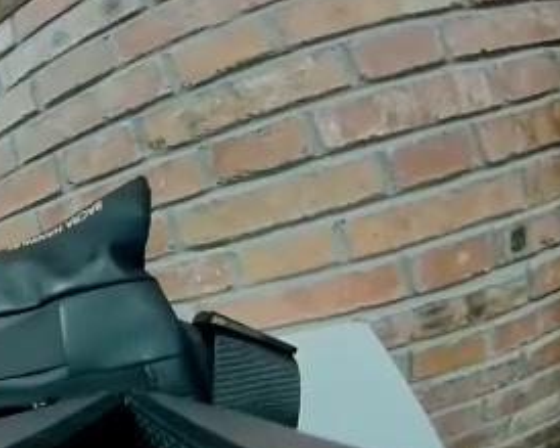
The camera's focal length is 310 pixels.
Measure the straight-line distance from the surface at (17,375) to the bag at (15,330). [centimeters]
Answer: ~2.4 cm
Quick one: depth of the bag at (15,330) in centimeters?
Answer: ~10.6 cm
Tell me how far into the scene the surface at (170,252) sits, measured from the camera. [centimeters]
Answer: ~35.1 cm
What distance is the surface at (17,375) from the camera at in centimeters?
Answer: ~9.6 cm
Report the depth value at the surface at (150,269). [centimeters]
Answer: ~35.1 cm
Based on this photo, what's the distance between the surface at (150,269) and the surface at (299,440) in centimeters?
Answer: ~31.6 cm
